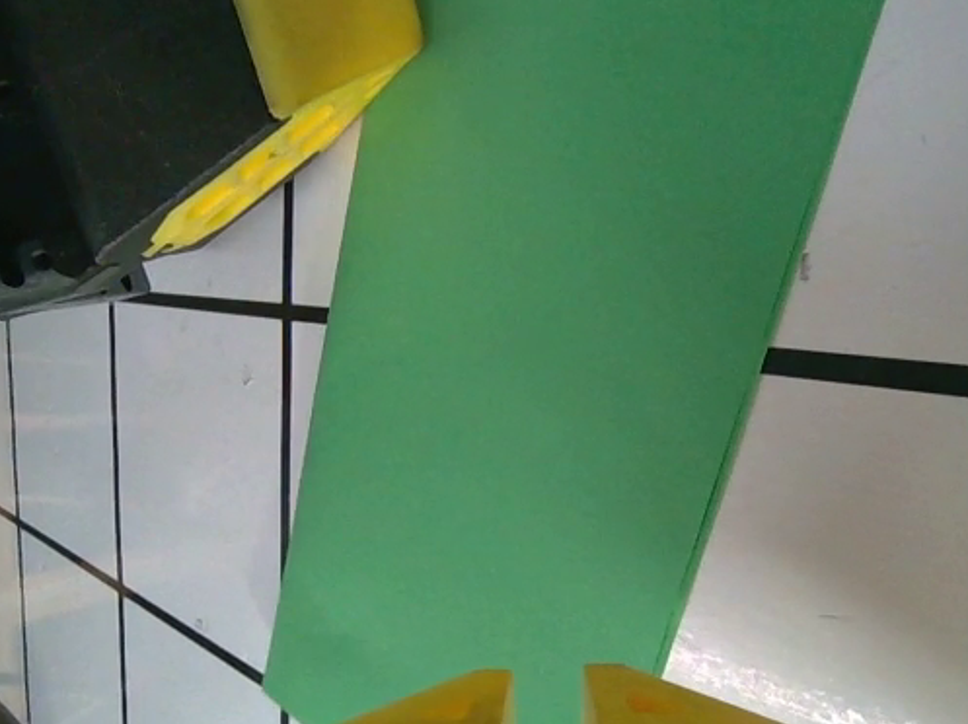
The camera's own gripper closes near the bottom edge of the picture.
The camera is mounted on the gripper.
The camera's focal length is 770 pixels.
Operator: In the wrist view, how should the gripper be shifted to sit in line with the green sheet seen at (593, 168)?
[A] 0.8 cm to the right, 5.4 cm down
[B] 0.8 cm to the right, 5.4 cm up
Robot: [B] 0.8 cm to the right, 5.4 cm up
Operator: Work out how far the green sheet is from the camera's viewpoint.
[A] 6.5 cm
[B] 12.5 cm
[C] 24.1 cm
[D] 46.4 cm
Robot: [B] 12.5 cm
